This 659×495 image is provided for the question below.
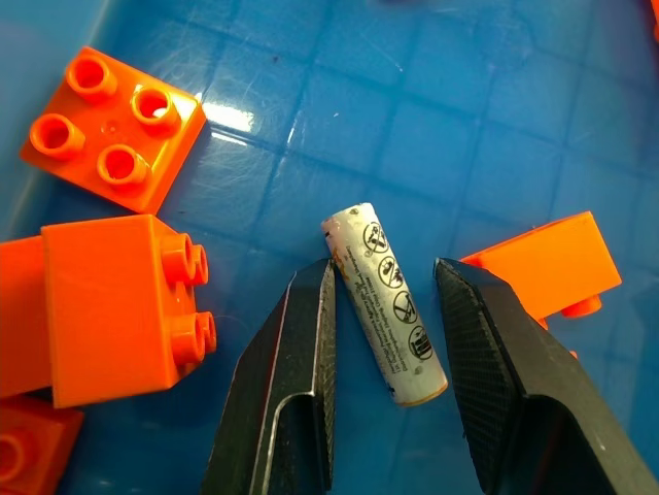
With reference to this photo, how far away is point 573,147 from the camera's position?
4.73 inches

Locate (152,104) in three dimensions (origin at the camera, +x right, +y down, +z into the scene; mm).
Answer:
(-39, -33, 93)

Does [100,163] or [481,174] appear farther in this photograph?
[481,174]

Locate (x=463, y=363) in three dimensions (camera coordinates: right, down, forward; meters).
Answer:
(0.028, 0.023, 0.081)

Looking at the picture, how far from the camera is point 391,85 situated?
4.54 inches

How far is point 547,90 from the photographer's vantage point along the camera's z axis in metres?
0.122

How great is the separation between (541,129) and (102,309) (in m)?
0.123

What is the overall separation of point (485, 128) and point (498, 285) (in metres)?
0.059

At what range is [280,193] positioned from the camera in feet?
0.351

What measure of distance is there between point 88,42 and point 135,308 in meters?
0.074

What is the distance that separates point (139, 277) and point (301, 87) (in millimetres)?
69

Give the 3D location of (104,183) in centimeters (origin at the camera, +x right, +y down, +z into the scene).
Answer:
(-4.8, -1.4, 8.8)

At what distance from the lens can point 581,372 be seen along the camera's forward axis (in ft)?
0.198

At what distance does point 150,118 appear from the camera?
0.305ft

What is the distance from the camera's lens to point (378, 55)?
0.380 feet

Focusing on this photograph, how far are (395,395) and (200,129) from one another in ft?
0.268

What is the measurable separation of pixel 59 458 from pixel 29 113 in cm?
7.7

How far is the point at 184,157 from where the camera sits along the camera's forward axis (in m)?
0.101

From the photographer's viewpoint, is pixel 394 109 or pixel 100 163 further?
pixel 394 109

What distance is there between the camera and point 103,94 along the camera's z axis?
0.088 meters
